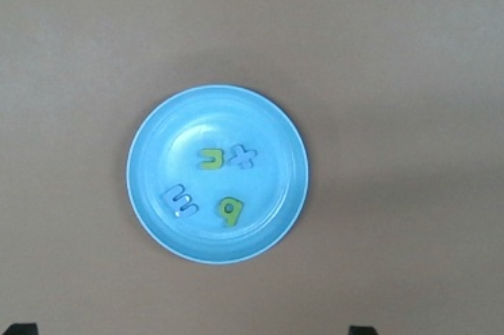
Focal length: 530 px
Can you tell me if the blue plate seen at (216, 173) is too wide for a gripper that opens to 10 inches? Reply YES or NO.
NO
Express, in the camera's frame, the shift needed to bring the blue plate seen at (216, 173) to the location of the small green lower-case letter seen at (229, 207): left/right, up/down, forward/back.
right: 0.5 inches, then down: 1.5 inches, then forward: 0.2 inches
